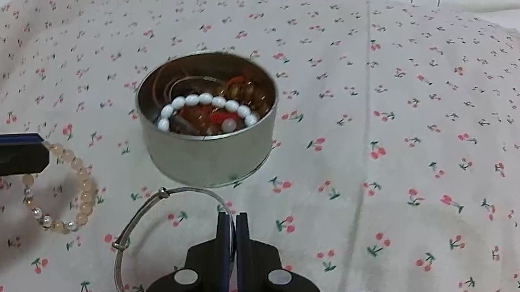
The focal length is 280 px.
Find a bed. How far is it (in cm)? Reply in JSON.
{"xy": [392, 167], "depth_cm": 17.2}
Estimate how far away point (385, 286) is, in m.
0.13
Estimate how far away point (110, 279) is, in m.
0.15
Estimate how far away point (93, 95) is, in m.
0.26
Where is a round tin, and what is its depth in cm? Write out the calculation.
Pixel: (206, 139)
Edge pixels: (142, 128), (276, 112)
Size in the image = √((276 − 142)² + (128 − 112)²) = 135 px
Real size ≈ 8.4 cm
Distance from the camera = focal length × real size / size in the image = 280 × 8.4 / 135 = 17.4 cm
